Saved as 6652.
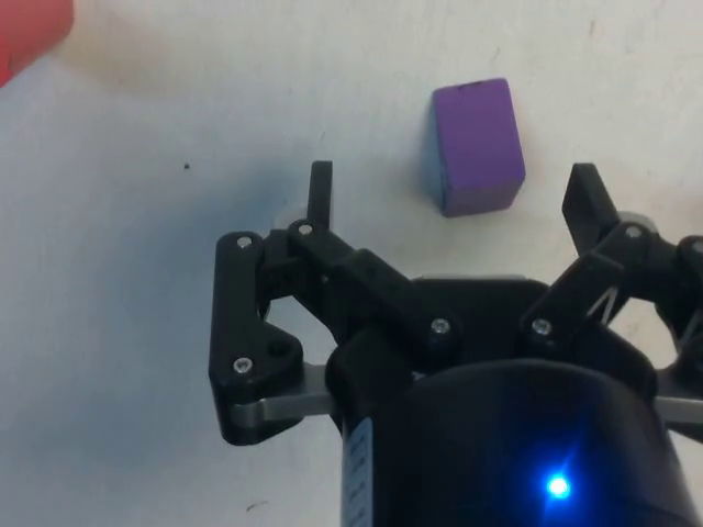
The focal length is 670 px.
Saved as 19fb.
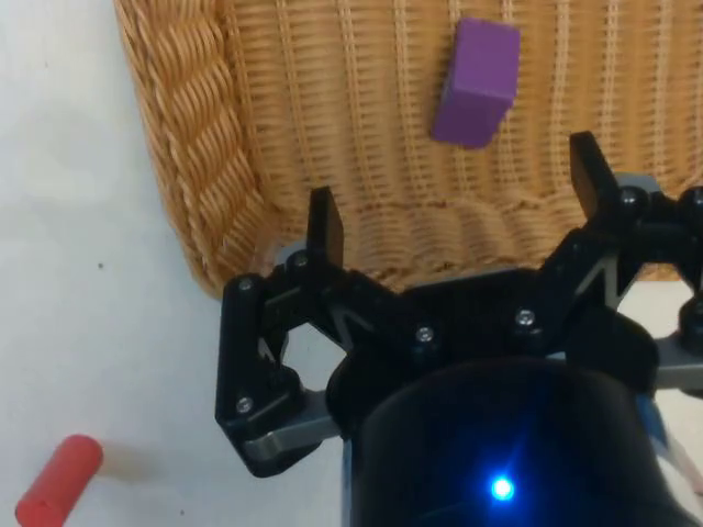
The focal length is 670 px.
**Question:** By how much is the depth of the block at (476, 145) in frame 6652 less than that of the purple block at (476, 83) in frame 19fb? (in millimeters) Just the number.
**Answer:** 49

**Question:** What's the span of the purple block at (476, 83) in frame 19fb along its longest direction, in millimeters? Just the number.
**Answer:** 58

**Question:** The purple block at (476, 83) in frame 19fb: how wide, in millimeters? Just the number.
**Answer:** 32

